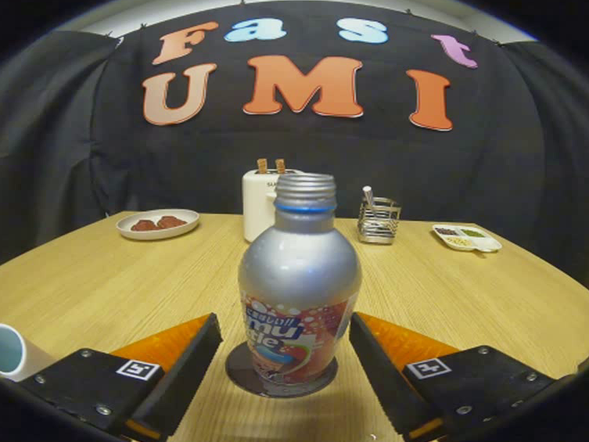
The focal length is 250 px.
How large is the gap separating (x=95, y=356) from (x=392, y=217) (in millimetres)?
574

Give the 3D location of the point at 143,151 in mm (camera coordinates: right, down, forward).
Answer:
(-598, -326, 841)

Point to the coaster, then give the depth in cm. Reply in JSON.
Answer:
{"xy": [239, 371], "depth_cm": 17.6}

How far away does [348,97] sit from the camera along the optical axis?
2.355 ft

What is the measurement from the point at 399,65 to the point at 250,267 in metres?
0.93

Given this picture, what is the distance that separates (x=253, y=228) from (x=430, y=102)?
2.473 feet

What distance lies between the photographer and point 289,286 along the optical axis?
0.380ft

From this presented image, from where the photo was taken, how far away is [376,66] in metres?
0.67

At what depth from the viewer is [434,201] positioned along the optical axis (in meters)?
0.78

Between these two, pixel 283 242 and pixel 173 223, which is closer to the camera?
pixel 283 242

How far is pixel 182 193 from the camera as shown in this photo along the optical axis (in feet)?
2.86

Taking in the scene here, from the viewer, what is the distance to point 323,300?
11.8 cm

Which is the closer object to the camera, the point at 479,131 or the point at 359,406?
the point at 359,406

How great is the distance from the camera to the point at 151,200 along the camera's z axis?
893 millimetres

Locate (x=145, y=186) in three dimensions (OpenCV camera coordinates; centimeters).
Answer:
(-59.9, -16.3, 88.0)

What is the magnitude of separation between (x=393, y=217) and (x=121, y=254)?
0.60m

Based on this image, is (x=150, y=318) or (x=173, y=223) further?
(x=173, y=223)

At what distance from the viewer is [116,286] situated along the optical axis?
304mm
